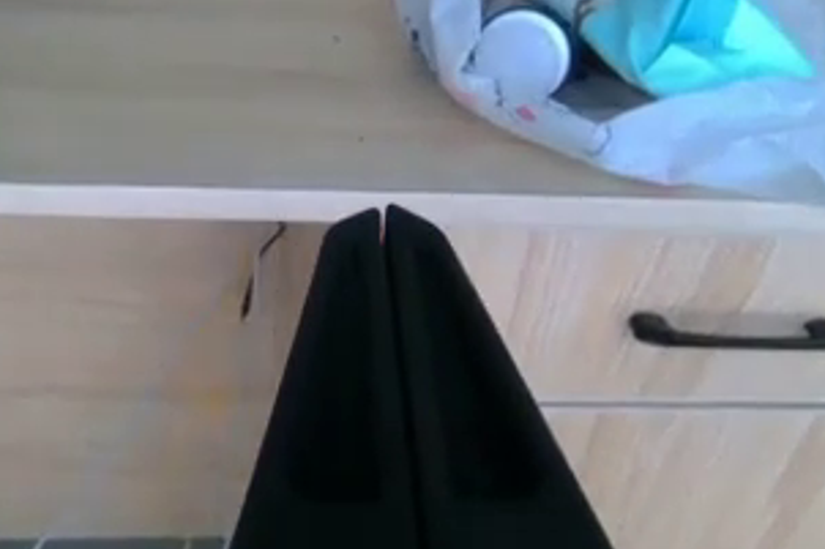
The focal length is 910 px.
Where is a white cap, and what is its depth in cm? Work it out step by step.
Location: (523, 55)
Edges: (490, 20), (559, 90)
Apparent size = √((559 - 490)² + (90 - 20)²) = 98 px
True size ≈ 5.6 cm
Depth = focal length · true size / apparent size = 910 · 5.6 / 98 = 52.0 cm
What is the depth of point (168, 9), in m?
0.612
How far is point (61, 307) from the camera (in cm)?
109.1
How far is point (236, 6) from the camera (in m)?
0.626
